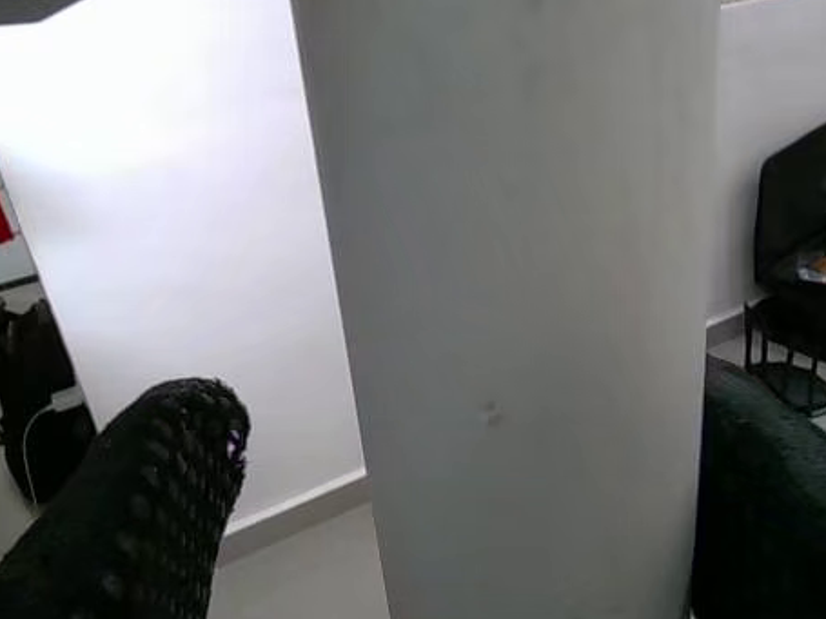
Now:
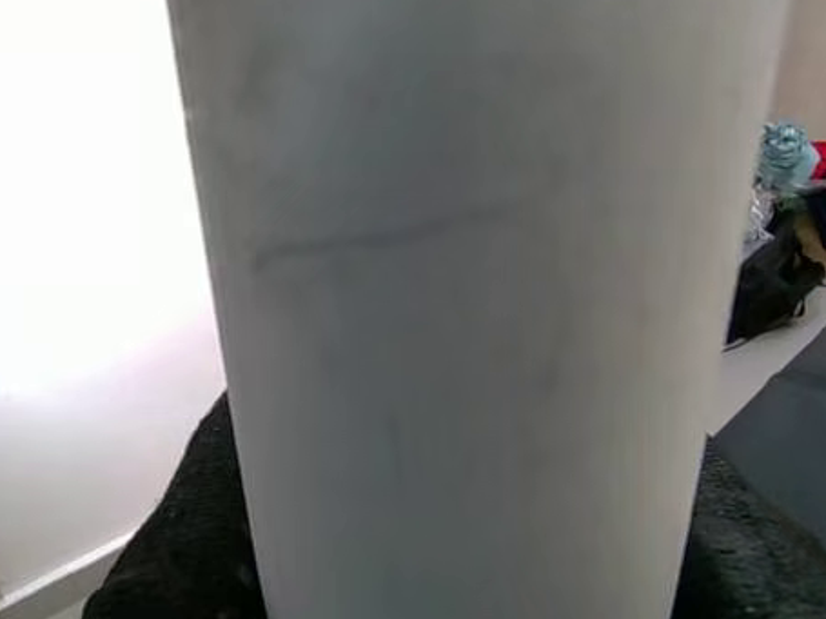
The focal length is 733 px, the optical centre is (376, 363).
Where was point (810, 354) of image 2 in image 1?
out of view
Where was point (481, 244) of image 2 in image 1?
out of view
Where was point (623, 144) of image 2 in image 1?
out of view
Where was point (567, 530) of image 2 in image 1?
out of view
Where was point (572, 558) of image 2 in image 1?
out of view
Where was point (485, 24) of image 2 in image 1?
out of view
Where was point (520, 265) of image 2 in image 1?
out of view
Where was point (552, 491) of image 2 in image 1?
out of view
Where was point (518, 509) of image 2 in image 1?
out of view
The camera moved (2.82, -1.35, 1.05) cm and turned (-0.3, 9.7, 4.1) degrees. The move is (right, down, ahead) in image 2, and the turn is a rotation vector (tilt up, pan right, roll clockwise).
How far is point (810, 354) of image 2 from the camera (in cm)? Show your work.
Same point in image 1: out of view, so can't triangulate
Estimated depth ≈ 43.9 cm
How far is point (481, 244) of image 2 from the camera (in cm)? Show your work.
Same point in image 1: out of view, so can't triangulate
Estimated depth ≈ 5.5 cm
